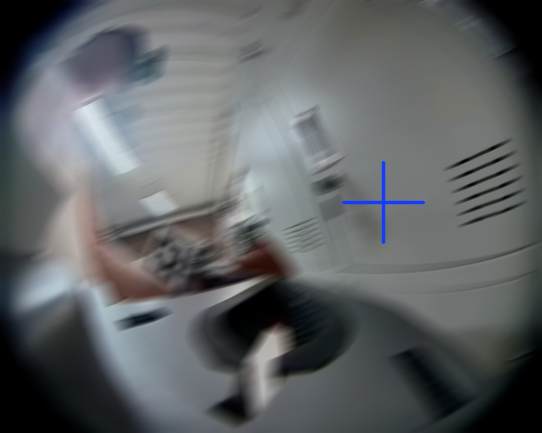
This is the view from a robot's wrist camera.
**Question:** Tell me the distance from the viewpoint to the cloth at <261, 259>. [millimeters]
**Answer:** 169 millimetres.

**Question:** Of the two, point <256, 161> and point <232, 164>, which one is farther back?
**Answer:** Point <232, 164>.

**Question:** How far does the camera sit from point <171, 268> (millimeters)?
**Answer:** 127 millimetres.

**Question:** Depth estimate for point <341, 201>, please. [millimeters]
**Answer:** 176 millimetres.

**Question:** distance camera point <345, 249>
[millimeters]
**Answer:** 185 millimetres.

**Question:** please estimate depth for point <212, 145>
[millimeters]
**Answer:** 2005 millimetres.

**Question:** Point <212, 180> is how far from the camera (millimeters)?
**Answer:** 2989 millimetres.

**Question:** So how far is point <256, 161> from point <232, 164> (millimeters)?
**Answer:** 2359 millimetres.

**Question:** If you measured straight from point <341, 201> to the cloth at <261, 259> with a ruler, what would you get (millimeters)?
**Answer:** 142 millimetres.

